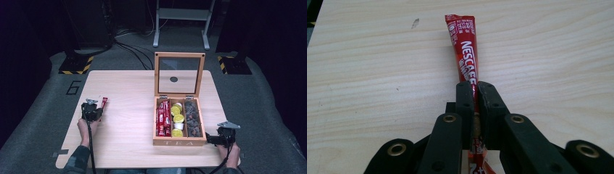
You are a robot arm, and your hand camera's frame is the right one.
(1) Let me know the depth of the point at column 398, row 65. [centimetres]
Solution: 14.9 cm, roughly.
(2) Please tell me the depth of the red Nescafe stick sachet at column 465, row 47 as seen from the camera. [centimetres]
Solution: It's roughly 11.1 cm from the lens.
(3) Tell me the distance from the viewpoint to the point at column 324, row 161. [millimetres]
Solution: Looks like 112 mm.
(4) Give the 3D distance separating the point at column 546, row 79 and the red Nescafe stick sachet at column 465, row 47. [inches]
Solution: approx 3.3 in
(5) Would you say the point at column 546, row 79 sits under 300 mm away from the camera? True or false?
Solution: True.
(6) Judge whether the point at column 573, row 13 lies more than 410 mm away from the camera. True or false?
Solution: False.
